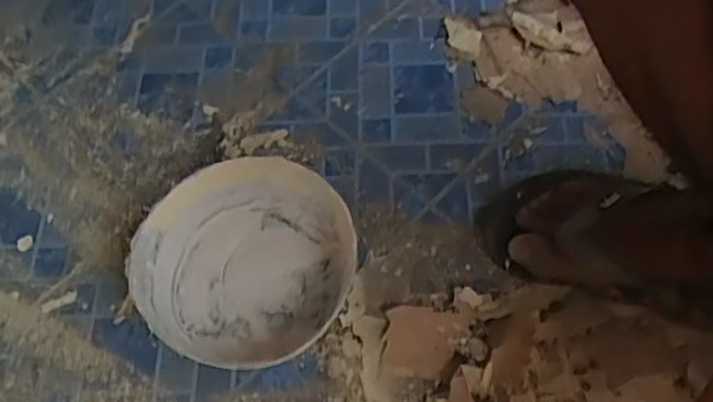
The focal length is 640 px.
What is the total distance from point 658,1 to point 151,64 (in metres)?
0.60

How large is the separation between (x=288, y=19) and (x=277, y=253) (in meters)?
0.32

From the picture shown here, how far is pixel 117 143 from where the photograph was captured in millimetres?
699

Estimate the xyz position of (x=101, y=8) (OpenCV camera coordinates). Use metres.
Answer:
(-0.319, -0.242, 0.805)

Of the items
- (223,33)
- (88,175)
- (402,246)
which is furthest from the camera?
(223,33)

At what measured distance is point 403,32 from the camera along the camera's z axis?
2.478ft

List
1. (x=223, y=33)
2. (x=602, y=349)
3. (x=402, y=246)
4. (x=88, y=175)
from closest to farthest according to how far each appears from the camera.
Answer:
(x=602, y=349) < (x=402, y=246) < (x=88, y=175) < (x=223, y=33)

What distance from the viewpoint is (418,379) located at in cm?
55.6

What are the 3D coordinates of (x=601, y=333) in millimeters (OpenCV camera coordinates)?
(216, 117, 565)

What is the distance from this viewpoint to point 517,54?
716 millimetres

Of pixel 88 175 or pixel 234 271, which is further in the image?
pixel 88 175

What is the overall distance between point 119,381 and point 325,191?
0.818 feet

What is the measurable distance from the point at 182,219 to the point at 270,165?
4.03 inches

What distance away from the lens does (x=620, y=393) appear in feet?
1.75

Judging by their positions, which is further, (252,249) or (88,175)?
(88,175)

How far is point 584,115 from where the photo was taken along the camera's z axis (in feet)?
2.21

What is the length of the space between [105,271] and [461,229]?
34.8 cm

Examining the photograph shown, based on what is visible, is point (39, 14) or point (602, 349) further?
point (39, 14)

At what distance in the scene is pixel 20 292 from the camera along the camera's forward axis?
2.046 ft

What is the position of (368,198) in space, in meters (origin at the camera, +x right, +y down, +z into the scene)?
(0.012, -0.002, 0.642)

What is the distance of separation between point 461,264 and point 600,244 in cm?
12.6

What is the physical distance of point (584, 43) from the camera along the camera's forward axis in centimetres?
71.9

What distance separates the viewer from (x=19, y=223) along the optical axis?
2.165 feet
